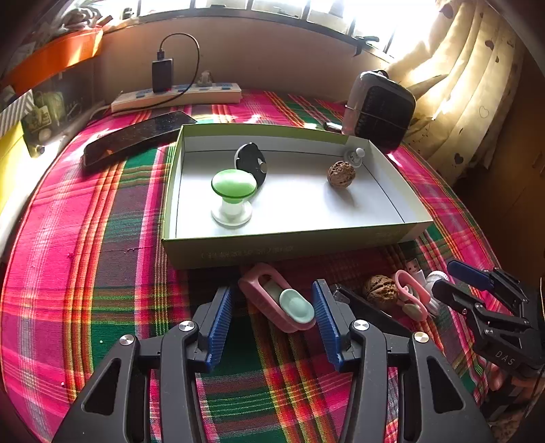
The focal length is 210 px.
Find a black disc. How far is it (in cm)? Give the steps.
Position in the image: (250, 164)
Edges: (237, 149), (266, 174)
Size in the image = sqrt((266 - 237)**2 + (174 - 149)**2) = 38 px
Real size ~ 3.3 cm
Distance from the camera = focal length * real size / size in the image = 210 * 3.3 / 38 = 18.2 cm
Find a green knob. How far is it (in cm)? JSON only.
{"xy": [233, 191], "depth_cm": 14.0}
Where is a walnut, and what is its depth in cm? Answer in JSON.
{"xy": [341, 174], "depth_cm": 20.1}
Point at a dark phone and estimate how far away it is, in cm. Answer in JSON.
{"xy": [136, 136], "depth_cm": 20.2}
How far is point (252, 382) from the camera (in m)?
0.10
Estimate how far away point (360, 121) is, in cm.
27.4
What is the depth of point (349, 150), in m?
0.25
